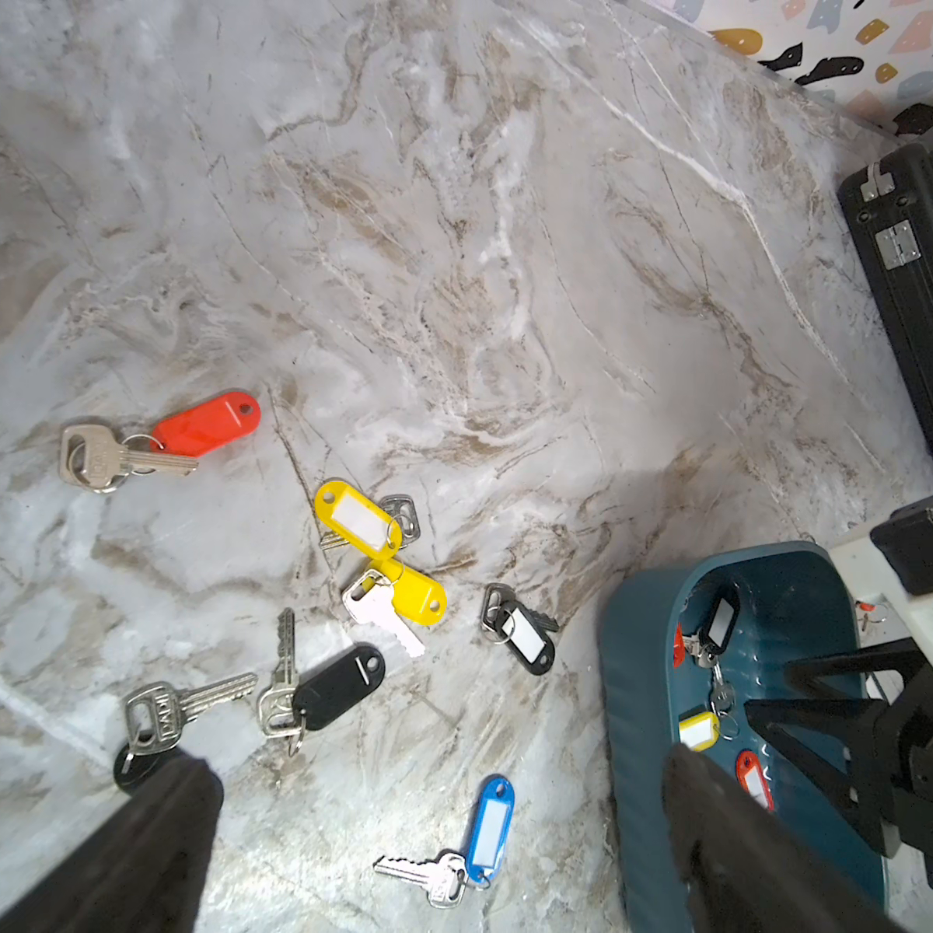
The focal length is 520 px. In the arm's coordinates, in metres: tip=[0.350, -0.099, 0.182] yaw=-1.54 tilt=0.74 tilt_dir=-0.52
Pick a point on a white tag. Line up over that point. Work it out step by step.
White tag: at (352, 516)
Going straight down, the gripper lands at: (286, 650)
Offset right in the picture ≈ 0.029 m
Offset up in the picture ≈ 0.059 m
Picture right, in the arm's axes = (cos(yaw), sin(yaw)) = (cos(-1.54), sin(-1.54)) = (0.031, -1.000)
Picture up, in the arm's axes = (-sin(yaw), cos(yaw)) = (1.000, 0.031)
Move = offset right · picture right + offset up · picture up = 0.029 · (0.031, -1.000) + 0.059 · (1.000, 0.031) = (0.060, -0.027) m
Target = tip + move = (0.350, -0.099) + (0.060, -0.027) = (0.410, -0.126) m
Distance to move = √(0.060² + (-0.027)²) = 0.066 m
Lined up before the move (within 0.02 m)? 0.066 ≥ 0.02, so no
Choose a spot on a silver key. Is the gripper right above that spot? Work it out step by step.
Silver key: at (161, 707)
Going straight down, the gripper lands at: (286, 650)
Offset right in the picture ≈ -0.052 m
Offset up in the picture ≈ -0.018 m
Picture right, in the arm's axes = (cos(yaw), sin(yaw)) = (cos(-1.54), sin(-1.54)) = (0.031, -1.000)
Picture up, in the arm's axes = (-sin(yaw), cos(yaw)) = (1.000, 0.031)
Move = offset right · picture right + offset up · picture up = -0.052 · (0.031, -1.000) + (-0.018) · (1.000, 0.031) = (-0.020, 0.051) m
Target = tip + move = (0.350, -0.099) + (-0.020, 0.051) = (0.330, -0.048) m
Distance to move = √((-0.020)² + 0.051²) = 0.055 m
Lined up (within 0.02 m)? 0.055 ≥ 0.02, so no
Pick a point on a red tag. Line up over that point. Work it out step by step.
Red tag: at (202, 429)
Going straight down, the gripper lands at: (286, 650)
Offset right in the picture ≈ -0.041 m
Offset up in the picture ≈ 0.094 m
Picture right, in the arm's axes = (cos(yaw), sin(yaw)) = (cos(-1.54), sin(-1.54)) = (0.031, -1.000)
Picture up, in the arm's axes = (-sin(yaw), cos(yaw)) = (1.000, 0.031)
Move = offset right · picture right + offset up · picture up = -0.041 · (0.031, -1.000) + 0.094 · (1.000, 0.031) = (0.093, 0.044) m
Target = tip + move = (0.350, -0.099) + (0.093, 0.044) = (0.443, -0.055) m
Distance to move = √(0.093² + 0.044²) = 0.103 m
Lined up before the move (within 0.02 m)? 0.103 ≥ 0.02, so no
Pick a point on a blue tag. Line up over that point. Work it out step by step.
Blue tag: at (497, 798)
Going straight down, the gripper lands at: (286, 650)
Offset right in the picture ≈ 0.113 m
Offset up in the picture ≈ -0.080 m
Picture right, in the arm's axes = (cos(yaw), sin(yaw)) = (cos(-1.54), sin(-1.54)) = (0.031, -1.000)
Picture up, in the arm's axes = (-sin(yaw), cos(yaw)) = (1.000, 0.031)
Move = offset right · picture right + offset up · picture up = 0.113 · (0.031, -1.000) + (-0.080) · (1.000, 0.031) = (-0.076, -0.115) m
Target = tip + move = (0.350, -0.099) + (-0.076, -0.115) = (0.274, -0.214) m
Distance to move = √((-0.076)² + (-0.115)²) = 0.138 m
Lined up before the move (within 0.02 m)? 0.138 ≥ 0.02, so no
